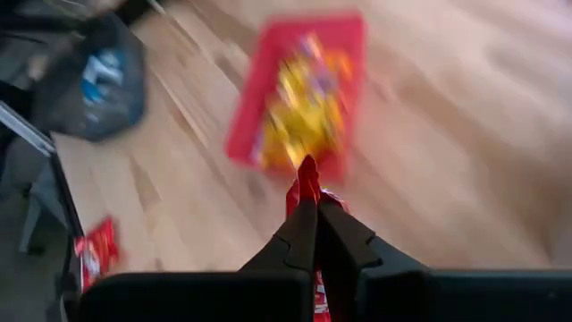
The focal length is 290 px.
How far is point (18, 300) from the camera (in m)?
1.559
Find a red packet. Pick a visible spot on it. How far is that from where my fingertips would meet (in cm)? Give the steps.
Where the fingertips would meet: at (319, 210), depth: about 10.9 cm
Red packet: at (96, 246), depth: about 39.4 cm
Forward = object depth - fingertip depth = 39.4 - 10.9 = 28.5 cm
Right of the fingertips: about -28.0 cm
Down from the fingertips: about 9.9 cm
Distance = sqrt(forward^2 + right^2 + down^2) = sqrt(28.5^2 + (-28.0)^2 + 9.9^2) = 41.2 cm
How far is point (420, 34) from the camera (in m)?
0.351
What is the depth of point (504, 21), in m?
0.321
